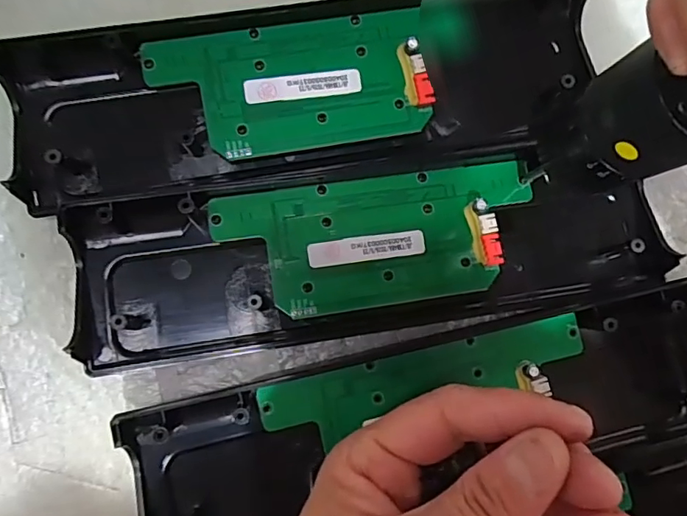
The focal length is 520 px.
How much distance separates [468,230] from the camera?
225 mm

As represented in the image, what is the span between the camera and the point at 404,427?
16.0cm

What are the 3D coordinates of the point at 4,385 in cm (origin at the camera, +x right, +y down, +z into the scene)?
(-14.0, 5.3, 22.0)

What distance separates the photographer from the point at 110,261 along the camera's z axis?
217mm

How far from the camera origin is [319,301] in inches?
8.53

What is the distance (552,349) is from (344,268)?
0.097 meters

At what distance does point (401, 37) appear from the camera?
0.226 meters

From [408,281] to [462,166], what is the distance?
0.057 meters

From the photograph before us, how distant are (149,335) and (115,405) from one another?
0.035 m

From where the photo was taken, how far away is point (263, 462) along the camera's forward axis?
25.9 cm

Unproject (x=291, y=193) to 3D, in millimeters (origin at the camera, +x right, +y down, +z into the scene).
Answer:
(-22, -27, 222)

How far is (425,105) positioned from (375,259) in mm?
70

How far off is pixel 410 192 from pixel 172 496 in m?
0.161

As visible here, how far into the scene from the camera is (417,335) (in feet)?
0.758

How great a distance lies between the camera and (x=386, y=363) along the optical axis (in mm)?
220

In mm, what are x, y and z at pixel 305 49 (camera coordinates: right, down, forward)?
(-16, -90, 225)

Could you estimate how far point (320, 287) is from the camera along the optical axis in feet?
0.711

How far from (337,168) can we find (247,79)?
53 mm
